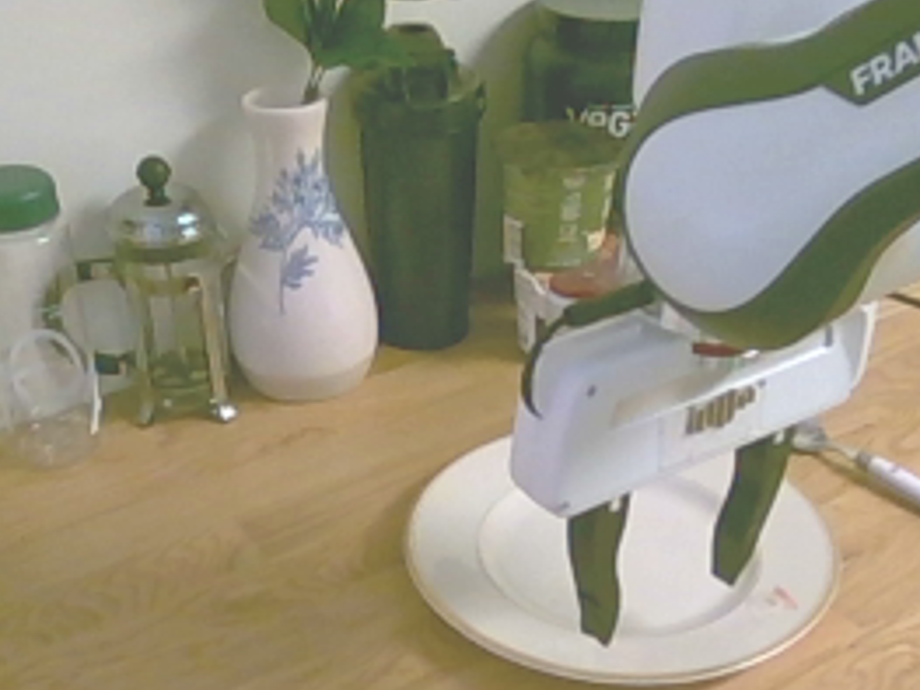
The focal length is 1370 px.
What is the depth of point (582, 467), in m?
0.610
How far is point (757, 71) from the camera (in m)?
0.425
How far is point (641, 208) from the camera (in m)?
0.464
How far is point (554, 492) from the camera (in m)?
0.610
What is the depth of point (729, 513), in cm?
72.6
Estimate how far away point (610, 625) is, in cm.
69.5
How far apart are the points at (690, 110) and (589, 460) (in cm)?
19.8
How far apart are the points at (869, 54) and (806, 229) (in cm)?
5.4
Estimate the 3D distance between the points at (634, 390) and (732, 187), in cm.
18.1
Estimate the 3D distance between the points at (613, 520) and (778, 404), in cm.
10.0
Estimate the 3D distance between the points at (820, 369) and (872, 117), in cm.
28.3
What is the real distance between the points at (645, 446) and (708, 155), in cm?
20.7
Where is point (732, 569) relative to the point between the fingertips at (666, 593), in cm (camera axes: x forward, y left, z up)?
0.9, -3.7, 1.3
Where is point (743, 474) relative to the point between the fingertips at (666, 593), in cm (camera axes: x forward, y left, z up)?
-2.2, -3.6, 6.2
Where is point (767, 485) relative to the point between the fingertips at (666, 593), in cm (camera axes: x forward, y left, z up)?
-1.9, -4.9, 5.7
